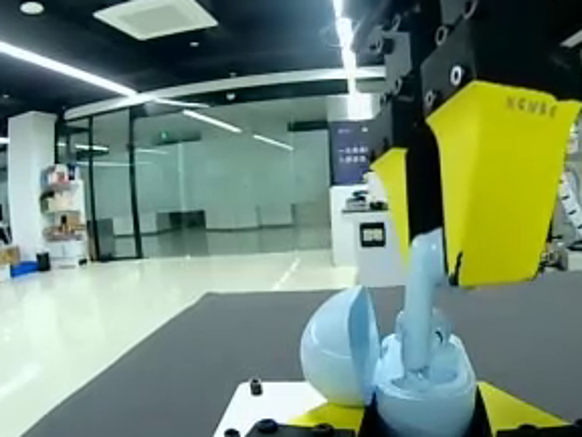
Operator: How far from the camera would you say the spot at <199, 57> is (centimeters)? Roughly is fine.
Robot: Looks like 499 cm.
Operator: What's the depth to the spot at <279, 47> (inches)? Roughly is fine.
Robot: The depth is 191 in.
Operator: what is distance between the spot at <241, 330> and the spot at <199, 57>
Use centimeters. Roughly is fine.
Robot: Close to 505 cm.
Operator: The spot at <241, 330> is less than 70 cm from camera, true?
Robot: Yes.
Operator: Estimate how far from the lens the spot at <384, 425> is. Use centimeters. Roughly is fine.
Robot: The camera is 9 cm from the spot at <384, 425>.
